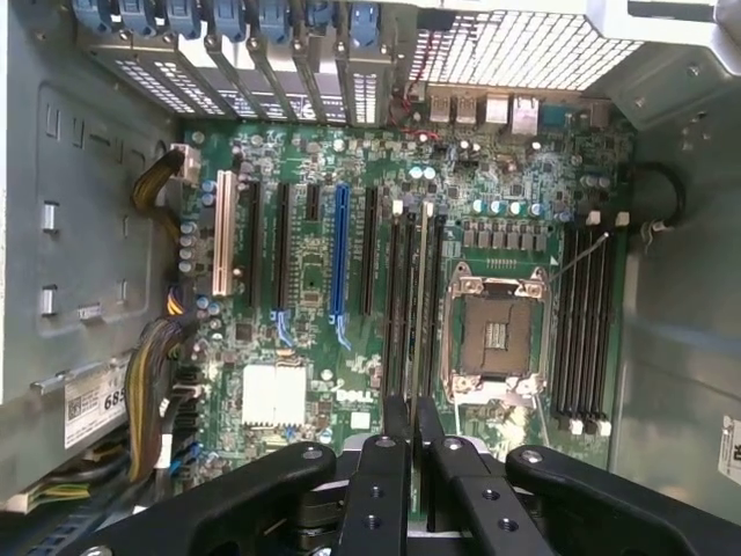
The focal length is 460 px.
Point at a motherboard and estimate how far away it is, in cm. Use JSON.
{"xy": [361, 265], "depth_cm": 32.2}
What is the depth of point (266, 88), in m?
0.260
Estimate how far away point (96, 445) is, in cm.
30.8
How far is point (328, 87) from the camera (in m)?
0.253
